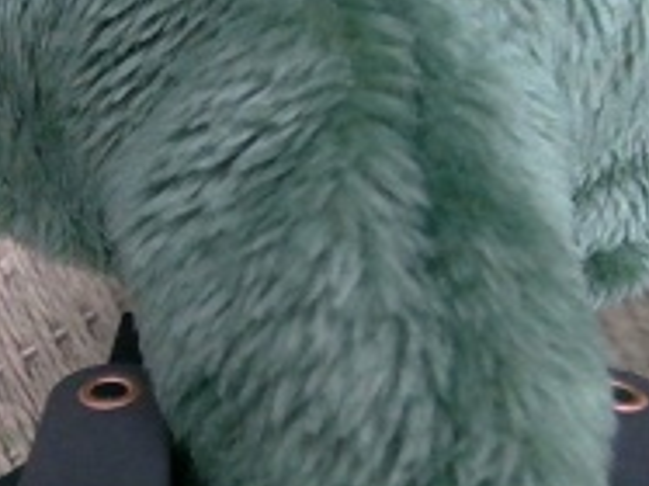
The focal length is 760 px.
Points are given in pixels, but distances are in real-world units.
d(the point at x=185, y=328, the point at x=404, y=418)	2 cm
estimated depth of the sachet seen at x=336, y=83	not in the image
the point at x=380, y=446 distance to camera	6 cm
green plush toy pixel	x=348, y=157
